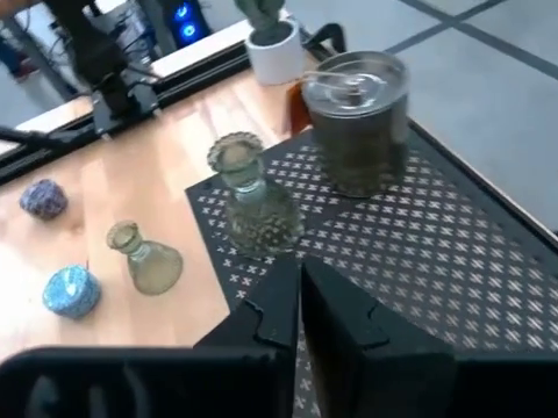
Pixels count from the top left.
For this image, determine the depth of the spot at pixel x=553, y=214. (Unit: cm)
It's 128.6 cm away.
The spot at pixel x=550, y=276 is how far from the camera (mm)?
About 250 mm from the camera.
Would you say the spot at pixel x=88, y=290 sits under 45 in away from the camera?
yes
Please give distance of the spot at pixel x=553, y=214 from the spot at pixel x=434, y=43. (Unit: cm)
Approximately 115.3 cm.
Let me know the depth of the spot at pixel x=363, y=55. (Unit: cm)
About 29.0 cm from the camera.
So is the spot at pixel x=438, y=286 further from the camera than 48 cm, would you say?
no
